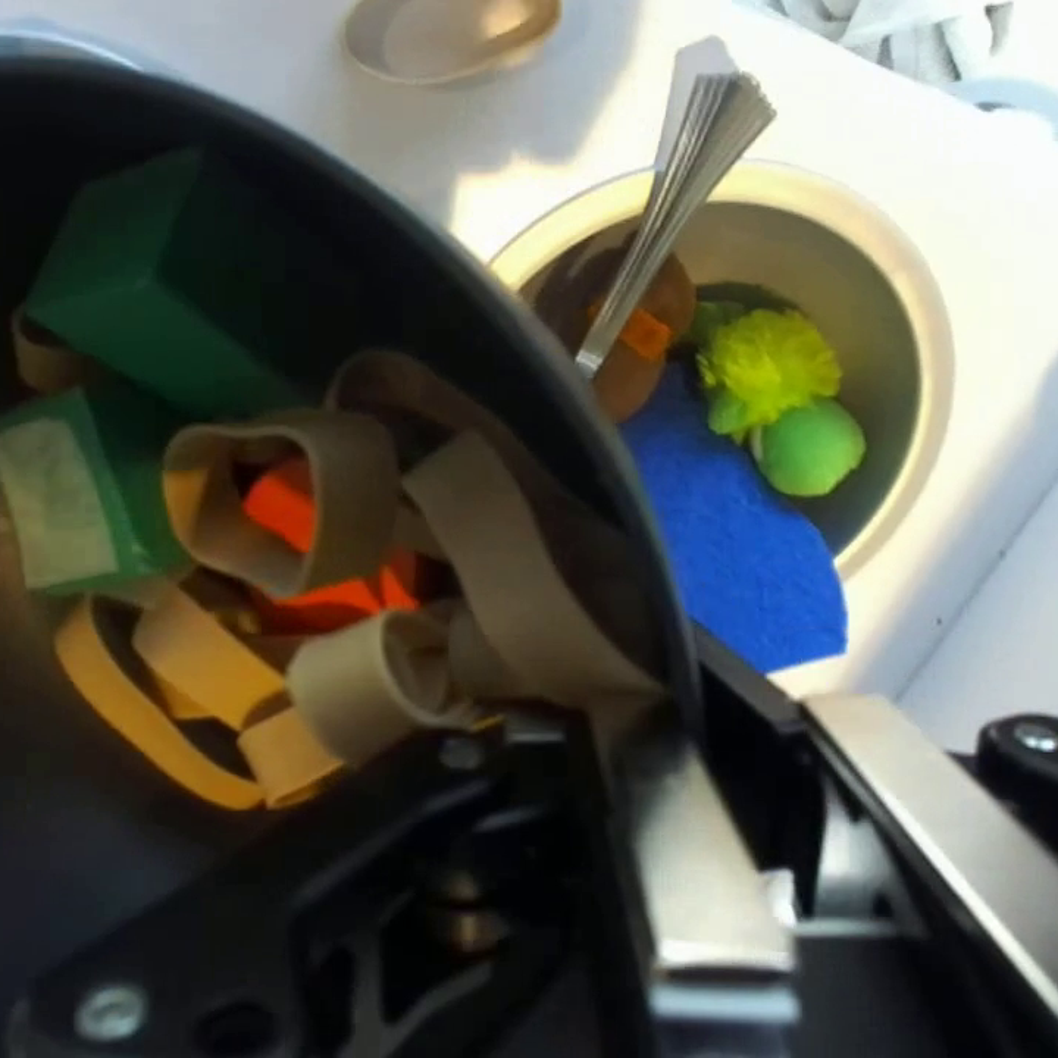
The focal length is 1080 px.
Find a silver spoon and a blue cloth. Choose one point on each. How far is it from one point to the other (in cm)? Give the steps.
Silver spoon: at (726, 112), depth ≈ 26.0 cm
Blue cloth: at (753, 563), depth ≈ 34.2 cm
Gap in the image plane ≈ 11.5 cm
Depth gap = 34.2 - 26.0 = 8.2 cm
Straight-line distance = sqrt(gap in the image plane^2 + depth gap^2) = sqrt(11.5^2 + 8.2^2) = 14.1 cm
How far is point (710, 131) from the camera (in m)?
0.264
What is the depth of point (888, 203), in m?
0.296
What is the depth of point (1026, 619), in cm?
35.0
